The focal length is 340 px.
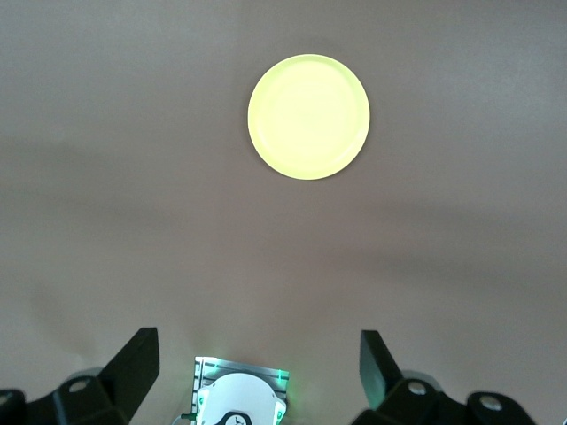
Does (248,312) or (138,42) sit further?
(248,312)

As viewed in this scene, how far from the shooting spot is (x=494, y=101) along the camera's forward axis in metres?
0.510

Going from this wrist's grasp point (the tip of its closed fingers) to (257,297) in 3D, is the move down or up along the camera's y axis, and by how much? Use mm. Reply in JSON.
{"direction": "down", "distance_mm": 96}

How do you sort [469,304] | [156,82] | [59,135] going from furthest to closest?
[469,304], [59,135], [156,82]

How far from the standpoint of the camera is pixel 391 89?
515 millimetres

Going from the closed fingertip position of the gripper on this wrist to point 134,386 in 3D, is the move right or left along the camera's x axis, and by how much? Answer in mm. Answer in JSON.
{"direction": "left", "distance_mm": 45}

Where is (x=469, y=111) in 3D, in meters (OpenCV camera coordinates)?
(0.280, -0.156, 0.517)

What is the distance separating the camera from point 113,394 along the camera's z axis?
0.370 ft

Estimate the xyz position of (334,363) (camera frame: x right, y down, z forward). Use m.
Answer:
(0.097, 0.299, 0.681)

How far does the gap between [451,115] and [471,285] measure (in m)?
0.303

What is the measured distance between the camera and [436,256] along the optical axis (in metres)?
0.596

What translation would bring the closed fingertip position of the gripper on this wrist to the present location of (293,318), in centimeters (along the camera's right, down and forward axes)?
(2.6, 13.9, 48.9)

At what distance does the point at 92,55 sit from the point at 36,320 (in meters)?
0.534

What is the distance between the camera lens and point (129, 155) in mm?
570

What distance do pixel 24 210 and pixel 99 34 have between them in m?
0.341

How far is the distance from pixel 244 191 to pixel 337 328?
315 mm

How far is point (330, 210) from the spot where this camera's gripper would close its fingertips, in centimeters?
43.1

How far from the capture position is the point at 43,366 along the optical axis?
0.726 metres

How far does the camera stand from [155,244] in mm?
620

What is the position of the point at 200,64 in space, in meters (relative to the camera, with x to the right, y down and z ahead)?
(-0.129, -0.228, 0.519)

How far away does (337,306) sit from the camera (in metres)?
0.639

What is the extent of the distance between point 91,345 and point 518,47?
92.1cm

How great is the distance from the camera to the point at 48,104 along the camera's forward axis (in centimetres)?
55.0

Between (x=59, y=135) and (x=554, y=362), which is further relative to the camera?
(x=554, y=362)

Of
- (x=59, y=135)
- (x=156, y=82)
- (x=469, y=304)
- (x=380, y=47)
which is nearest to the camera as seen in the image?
(x=380, y=47)

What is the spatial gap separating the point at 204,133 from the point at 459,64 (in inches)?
15.73

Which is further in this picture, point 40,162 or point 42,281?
point 42,281
